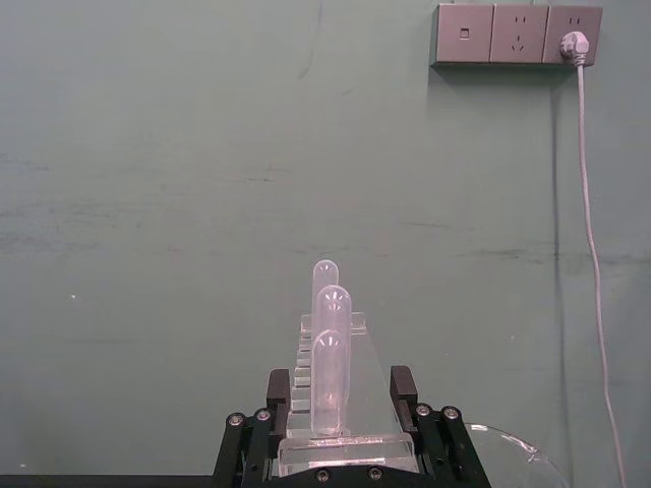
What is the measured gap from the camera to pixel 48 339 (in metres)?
0.736

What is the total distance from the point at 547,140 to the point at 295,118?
16.93 inches

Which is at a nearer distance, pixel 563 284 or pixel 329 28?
pixel 329 28

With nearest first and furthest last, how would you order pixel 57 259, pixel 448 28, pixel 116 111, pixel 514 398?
pixel 448 28, pixel 116 111, pixel 57 259, pixel 514 398

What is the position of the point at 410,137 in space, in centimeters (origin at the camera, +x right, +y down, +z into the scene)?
(14.6, -18.1, 67.4)

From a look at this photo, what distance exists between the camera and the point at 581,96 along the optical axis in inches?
24.71

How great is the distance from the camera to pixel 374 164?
67.9 cm

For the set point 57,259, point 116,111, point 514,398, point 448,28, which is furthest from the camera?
point 514,398

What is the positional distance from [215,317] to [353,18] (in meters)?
0.563

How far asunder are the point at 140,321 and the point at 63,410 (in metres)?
0.246

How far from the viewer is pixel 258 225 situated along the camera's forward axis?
696mm

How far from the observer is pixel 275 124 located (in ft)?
2.179

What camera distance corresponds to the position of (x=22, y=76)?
0.645 metres

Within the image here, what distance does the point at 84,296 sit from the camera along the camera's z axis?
0.722 meters

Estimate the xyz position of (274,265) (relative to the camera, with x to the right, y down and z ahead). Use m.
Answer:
(-0.088, 0.037, 0.712)

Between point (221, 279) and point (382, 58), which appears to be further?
point (221, 279)

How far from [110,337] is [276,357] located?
0.310m

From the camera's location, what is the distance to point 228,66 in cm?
64.7

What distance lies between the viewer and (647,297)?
72.4cm

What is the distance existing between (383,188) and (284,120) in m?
0.202

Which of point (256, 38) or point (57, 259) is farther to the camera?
point (57, 259)

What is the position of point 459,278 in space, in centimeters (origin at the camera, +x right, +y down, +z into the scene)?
(24.2, 5.9, 71.5)

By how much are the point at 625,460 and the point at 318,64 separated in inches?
37.73
